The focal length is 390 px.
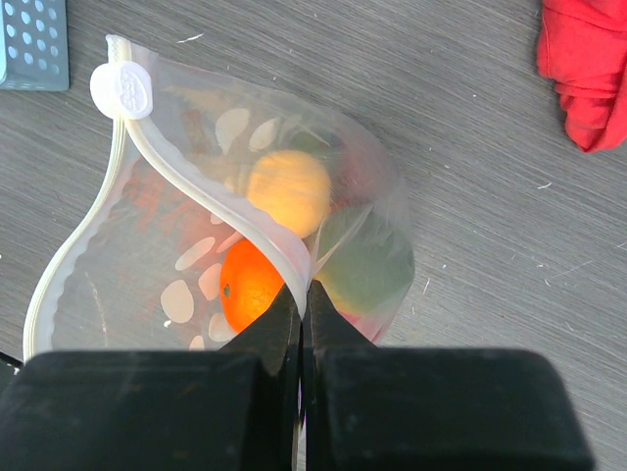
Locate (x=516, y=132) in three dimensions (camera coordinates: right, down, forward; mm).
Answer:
(184, -94, 337)

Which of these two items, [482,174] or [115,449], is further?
[482,174]

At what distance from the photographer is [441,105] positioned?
337mm

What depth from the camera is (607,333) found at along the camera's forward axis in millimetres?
360

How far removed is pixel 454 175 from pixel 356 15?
16.4 centimetres

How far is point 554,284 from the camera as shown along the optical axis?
1.169 feet

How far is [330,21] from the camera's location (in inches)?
13.07

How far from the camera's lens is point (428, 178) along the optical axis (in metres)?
0.348

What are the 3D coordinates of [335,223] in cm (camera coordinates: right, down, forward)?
(2.2, -1.4, 31.4)

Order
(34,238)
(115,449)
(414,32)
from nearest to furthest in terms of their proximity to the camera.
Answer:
(115,449) < (414,32) < (34,238)

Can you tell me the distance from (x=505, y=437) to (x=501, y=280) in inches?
14.52

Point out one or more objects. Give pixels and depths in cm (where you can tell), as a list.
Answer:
- yellow fruit (287, 191)
- green fruit (367, 265): 32.9 cm
- zipper (196, 196)
- orange fruit (249, 285): 24.9 cm

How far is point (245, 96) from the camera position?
33.9 centimetres

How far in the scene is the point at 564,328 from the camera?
1.189 ft

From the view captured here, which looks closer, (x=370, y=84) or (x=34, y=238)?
(x=370, y=84)

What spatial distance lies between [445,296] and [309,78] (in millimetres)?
237

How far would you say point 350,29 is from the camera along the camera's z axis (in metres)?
0.332
